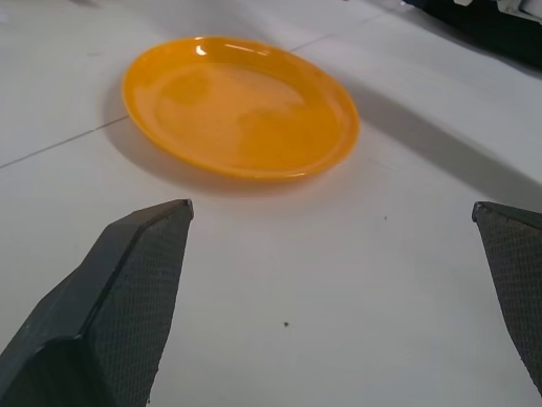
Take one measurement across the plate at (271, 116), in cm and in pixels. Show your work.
True size ≈ 18.5 cm
Edges: (123, 79), (355, 137)
Size in the image = √((355 − 123)² + (137 − 79)²) = 239 px
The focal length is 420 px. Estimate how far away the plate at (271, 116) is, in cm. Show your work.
Distance from the camera = focal length × true size / size in the image = 420 × 18.5 / 239 = 32.5 cm
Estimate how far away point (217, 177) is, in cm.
29.3
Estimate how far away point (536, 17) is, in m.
0.328
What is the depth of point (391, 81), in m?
0.466
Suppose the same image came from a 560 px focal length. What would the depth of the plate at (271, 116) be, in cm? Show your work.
Distance from the camera = focal length × true size / size in the image = 560 × 18.5 / 239 = 43.3 cm
